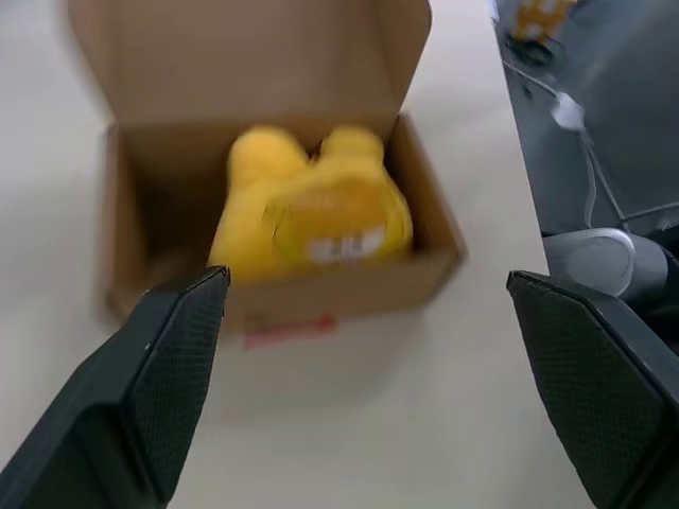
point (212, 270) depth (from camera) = 99 mm
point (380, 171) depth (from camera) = 203 mm
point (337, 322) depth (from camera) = 211 mm
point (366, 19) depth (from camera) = 246 mm
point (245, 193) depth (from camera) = 195 mm
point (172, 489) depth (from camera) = 69 mm
